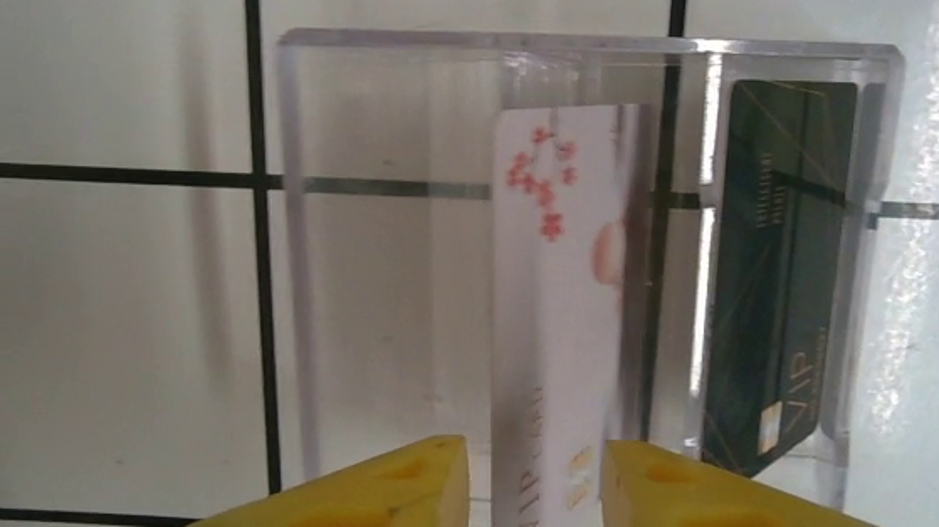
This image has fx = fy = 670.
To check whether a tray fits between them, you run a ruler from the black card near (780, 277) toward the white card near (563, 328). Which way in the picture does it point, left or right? left
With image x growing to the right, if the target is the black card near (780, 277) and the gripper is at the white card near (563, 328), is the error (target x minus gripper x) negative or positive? positive
